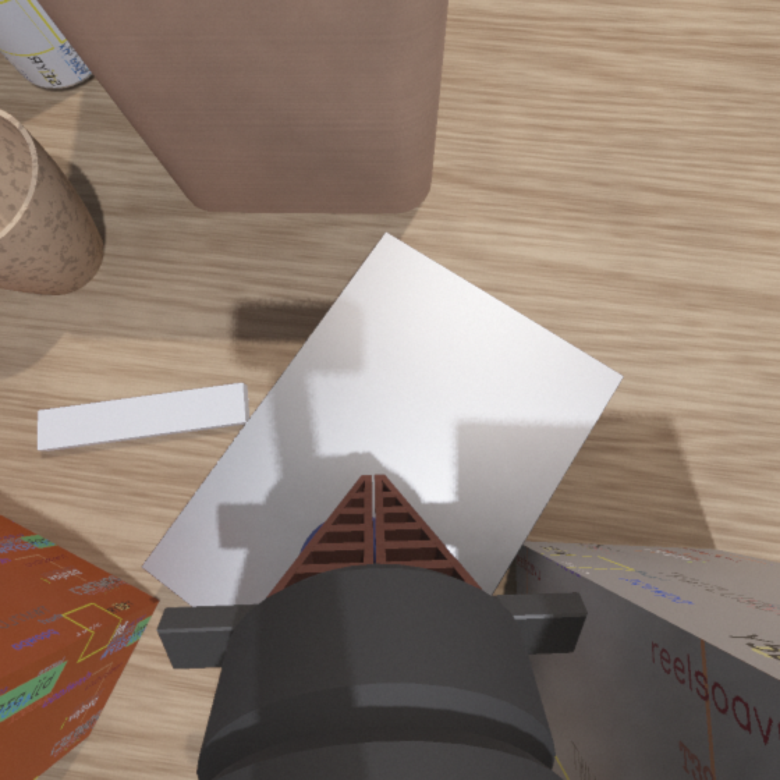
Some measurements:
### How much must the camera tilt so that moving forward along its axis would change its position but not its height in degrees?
79 deg.

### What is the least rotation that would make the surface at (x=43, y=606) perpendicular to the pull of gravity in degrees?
90 deg.

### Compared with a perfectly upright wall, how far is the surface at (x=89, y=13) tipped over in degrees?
0 deg.

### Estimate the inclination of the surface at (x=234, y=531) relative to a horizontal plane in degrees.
0 deg.

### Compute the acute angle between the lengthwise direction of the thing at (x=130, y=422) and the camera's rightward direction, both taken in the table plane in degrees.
8 deg.

